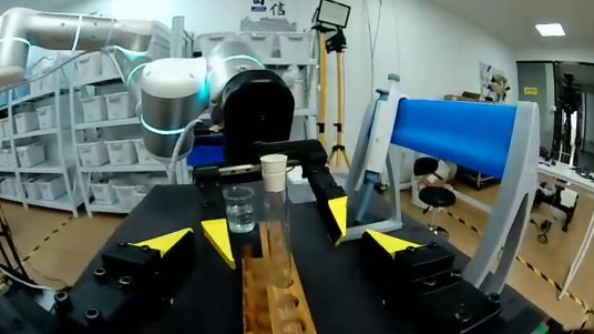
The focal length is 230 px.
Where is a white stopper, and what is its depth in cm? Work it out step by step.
Pixel: (273, 163)
Opposite edges: (273, 154), (273, 191)
Apparent size = 191 - 154 = 37 px
Actual size: about 2.9 cm
Distance = focal length * actual size / apparent size = 230 * 2.9 / 37 = 18.0 cm
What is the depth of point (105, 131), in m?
2.080
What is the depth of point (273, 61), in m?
1.788
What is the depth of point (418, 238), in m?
0.389
